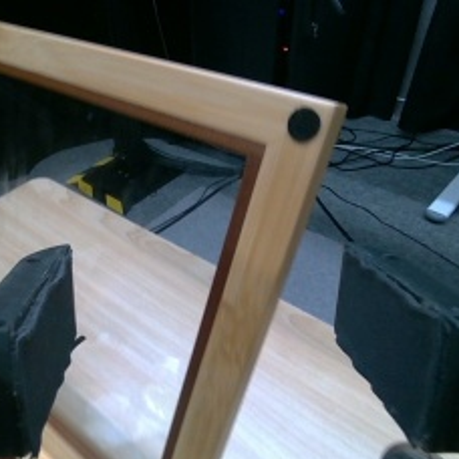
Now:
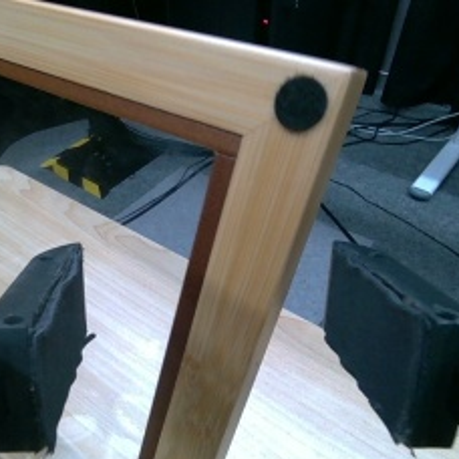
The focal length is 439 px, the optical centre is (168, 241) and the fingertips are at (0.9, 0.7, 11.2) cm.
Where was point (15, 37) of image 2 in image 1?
[104, 77]
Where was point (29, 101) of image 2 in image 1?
[109, 122]
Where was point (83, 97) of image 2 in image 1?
[153, 119]
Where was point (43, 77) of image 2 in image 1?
[124, 105]
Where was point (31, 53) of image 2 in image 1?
[116, 88]
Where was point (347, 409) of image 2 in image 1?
[352, 395]
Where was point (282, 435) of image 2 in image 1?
[294, 415]
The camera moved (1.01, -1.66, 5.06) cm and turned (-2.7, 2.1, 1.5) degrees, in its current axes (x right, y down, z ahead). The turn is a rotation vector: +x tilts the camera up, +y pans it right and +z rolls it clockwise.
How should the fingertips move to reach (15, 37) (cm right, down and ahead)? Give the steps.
In image 1: (104, 77)
Lens distortion: small
Without the rotation = (104, 77) rotated by (2.7, -2.1, -1.5) degrees = (81, 54)
Parallax in x = 81 - 15 = 66 px
Pixels from centre = 81 - 168 = -87 px
Depth = (focal length * move right - pixels from centre * move ahead) / parallax = (439 * 1.01 - (-87) * 5.06) / 66 = (443.39 - (-440.22)) / 66 = 883.61 / 66 = 13.4 cm
Right of the camera = (x - centre x) * depth / focal length = (15 - 168) * 13.4 / 439 = -4.7 cm
Down from the camera = (y - centre y) * depth / focal length = (37 - 241) * 13.4 / 439 = -6.2 cm
From the fingertips = (right, down, depth) - fingertips = (-4.7, -6.2, 13.4) - (0.9, 0.7, 11.2) = (-5.6, -6.9, 2.2) cm
Would the fingertips close on that exact spot? no
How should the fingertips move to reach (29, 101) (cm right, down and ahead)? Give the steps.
In image 1: (109, 122)
Lens distortion: small
Without the rotation = (109, 122) rotated by (2.7, -2.1, -1.5) degrees = (88, 101)
Parallax in x = 88 - 29 = 59 px
Pixels from centre = 88 - 168 = -80 px
Depth = (focal length * move right - pixels from centre * move ahead) / parallax = (439 * 1.01 - (-80) * 5.06) / 59 = (443.39 - (-404.8)) / 59 = 848.19 / 59 = 14.4 cm
Right of the camera = (x - centre x) * depth / focal length = (29 - 168) * 14.4 / 439 = -4.6 cm
Down from the camera = (y - centre y) * depth / focal length = (101 - 241) * 14.4 / 439 = -4.6 cm
From the fingertips = (right, down, depth) - fingertips = (-4.6, -4.6, 14.4) - (0.9, 0.7, 11.2) = (-5.5, -5.3, 3.2) cm
Would the fingertips close on that exact spot? no
